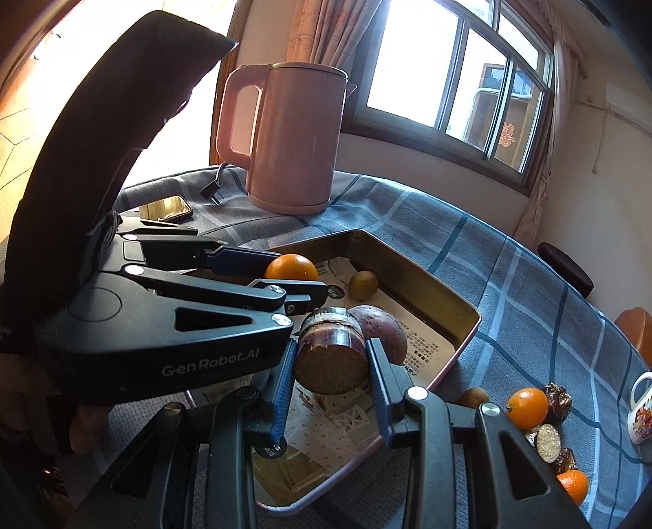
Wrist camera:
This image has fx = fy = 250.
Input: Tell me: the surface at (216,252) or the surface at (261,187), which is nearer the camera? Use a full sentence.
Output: Of the surface at (216,252) and the surface at (261,187), the shallower in depth is the surface at (216,252).
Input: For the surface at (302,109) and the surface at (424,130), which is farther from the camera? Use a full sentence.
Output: Of the surface at (302,109) and the surface at (424,130), the camera is farther from the surface at (424,130).
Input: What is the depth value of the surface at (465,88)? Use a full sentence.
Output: The surface at (465,88) lies at roughly 102.1 cm from the camera.
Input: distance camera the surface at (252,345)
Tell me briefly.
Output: The surface at (252,345) is at a depth of 7.0 cm.
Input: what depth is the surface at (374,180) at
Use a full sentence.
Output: The surface at (374,180) appears at a camera distance of 41.9 cm.
